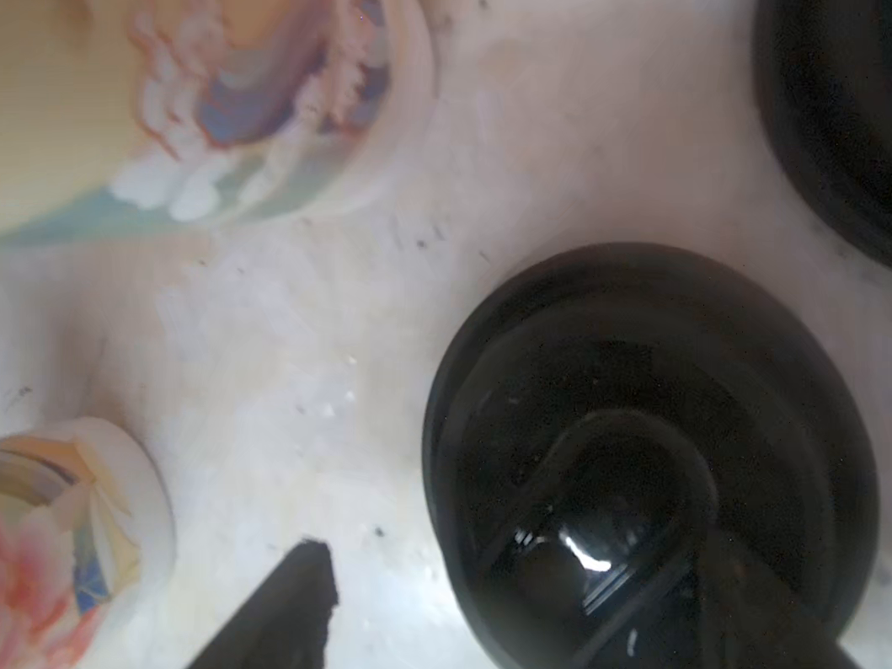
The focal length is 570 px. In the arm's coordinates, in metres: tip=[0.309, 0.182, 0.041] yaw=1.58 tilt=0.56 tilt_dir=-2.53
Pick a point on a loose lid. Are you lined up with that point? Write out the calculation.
Loose lid: at (569, 434)
Going straight down, the gripper lands at: (531, 558)
Error right in the image ≈ 0.007 m
Error up in the image ≈ 0.022 m
Image right, in the arm's axes = (cos(yaw), sin(yaw)) = (cos(1.58), sin(1.58)) = (-0.009, 1.000)
Image up, in the arm's axes = (-sin(yaw), cos(yaw)) = (-1.000, -0.009)
Move = error right × image right + error up × image up = 0.007 × (-0.009, 1.000) + 0.022 × (-1.000, -0.009) = (-0.022, 0.007) m
Goal = tip + move = (0.309, 0.182) + (-0.022, 0.007) = (0.287, 0.189) m
Length of the move = √((-0.022)² + 0.007²) = 0.023 m
Lined up (within 0.02 m)? 0.023 ≥ 0.02, so no
